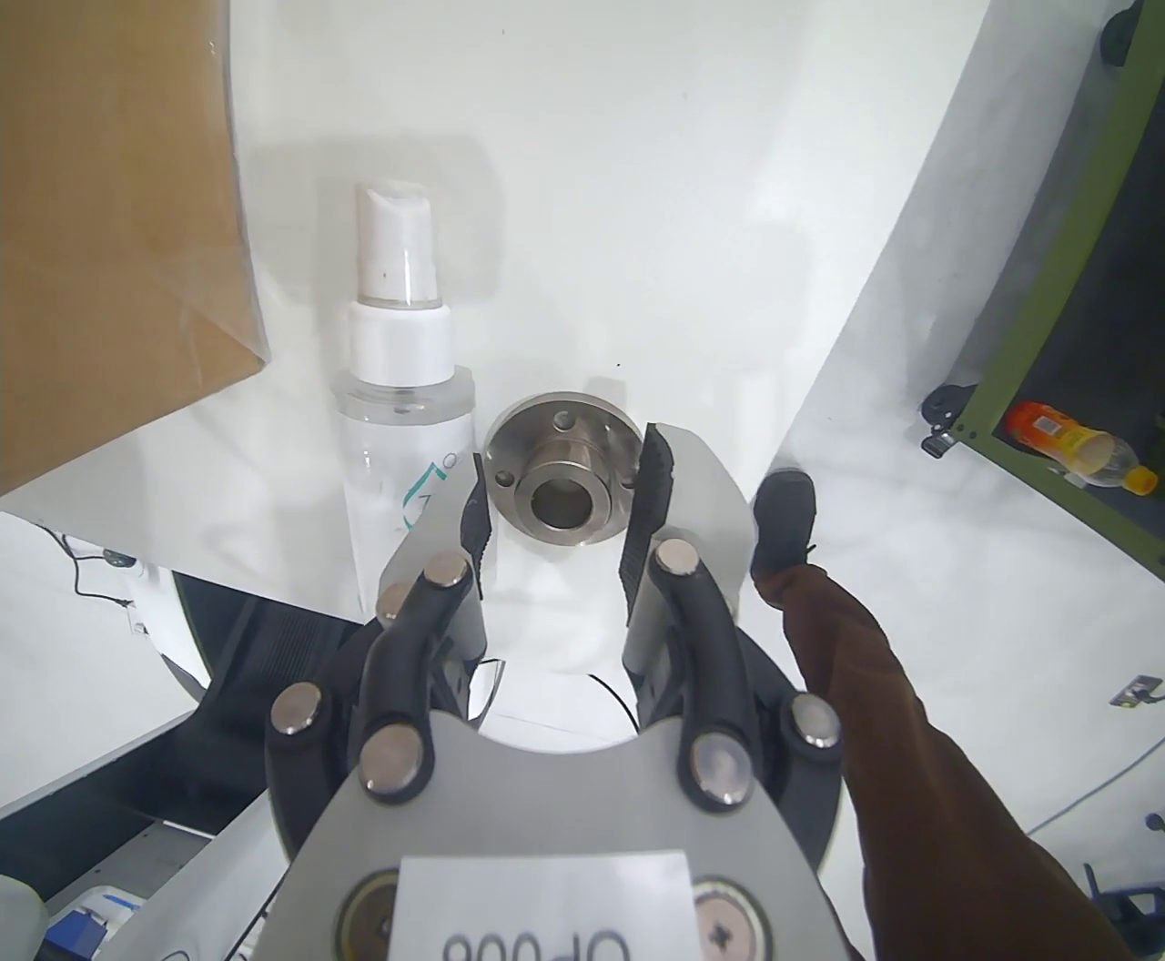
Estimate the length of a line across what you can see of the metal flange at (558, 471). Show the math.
True size ≈ 4.7 cm
Endpoints: (546, 542), (572, 393)
Size in the image = √((572 - 546)² + (542 - 393)²) = 151 px
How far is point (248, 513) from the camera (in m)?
0.183
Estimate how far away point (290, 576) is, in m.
0.197
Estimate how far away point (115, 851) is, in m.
0.462
